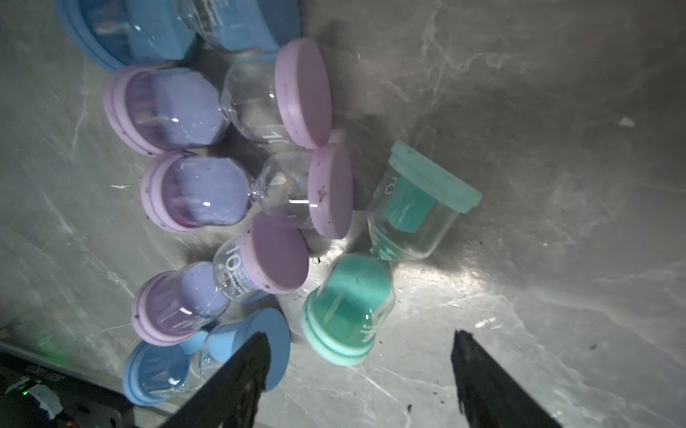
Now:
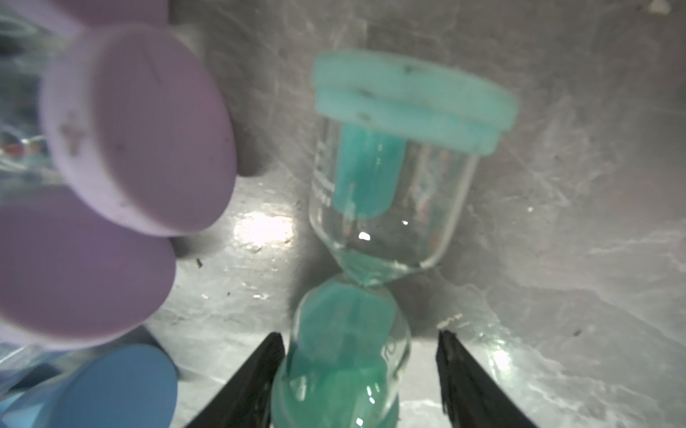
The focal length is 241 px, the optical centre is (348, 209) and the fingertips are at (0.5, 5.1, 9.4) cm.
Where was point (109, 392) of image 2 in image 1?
[263, 333]
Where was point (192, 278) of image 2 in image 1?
[313, 269]
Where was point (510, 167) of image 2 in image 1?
[529, 215]
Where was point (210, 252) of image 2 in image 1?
[326, 253]
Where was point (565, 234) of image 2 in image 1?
[574, 264]
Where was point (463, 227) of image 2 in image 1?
[494, 252]
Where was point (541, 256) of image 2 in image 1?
[556, 279]
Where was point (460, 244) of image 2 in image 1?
[492, 265]
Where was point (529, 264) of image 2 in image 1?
[547, 285]
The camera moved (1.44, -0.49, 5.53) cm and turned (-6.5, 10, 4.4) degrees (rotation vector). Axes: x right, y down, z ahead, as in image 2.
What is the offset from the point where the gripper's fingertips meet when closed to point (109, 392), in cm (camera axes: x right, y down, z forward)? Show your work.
In image 1: (263, 333)
Lens distortion: small
With the camera's turn undone = (263, 333) rotated by (6.5, -10, -4.4) degrees = (228, 316)
Shift in x = 228 - 109 = 119 px
Pixels from centre = 228 - 348 = -120 px
Depth = (focal length * move right - pixels from centre * move ahead) / shift = (241 * 1.44 - (-120) * 5.53) / 119 = (347.04 - (-663.6)) / 119 = 1010.64 / 119 = 8.5 cm
Right of the camera ~ -8.5 cm
Down from the camera ~ 6.0 cm
From the fingertips = (right, down, depth) - fingertips = (-8.5, 6.0, 8.5) - (0.5, 5.1, 9.4) = (-9.0, 0.9, -0.9) cm
If I closed now, would that point be between the fingertips? no
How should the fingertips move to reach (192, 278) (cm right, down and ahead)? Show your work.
In image 1: (313, 269)
Lens distortion: small
With the camera's turn undone = (313, 269) rotated by (6.5, -10, -4.4) degrees = (274, 247)
Shift in x = 274 - 192 = 82 px
Pixels from centre = 274 - 348 = -74 px
Depth = (focal length * move right - pixels from centre * move ahead) / shift = (241 * 1.44 - (-74) * 5.53) / 82 = (347.04 - (-409.22)) / 82 = 756.26 / 82 = 9.2 cm
Right of the camera ~ -6.0 cm
Down from the camera ~ 2.4 cm
From the fingertips = (right, down, depth) - fingertips = (-6.0, 2.4, 9.2) - (0.5, 5.1, 9.4) = (-6.5, -2.7, -0.2) cm
If I closed now, would that point be between the fingertips? no
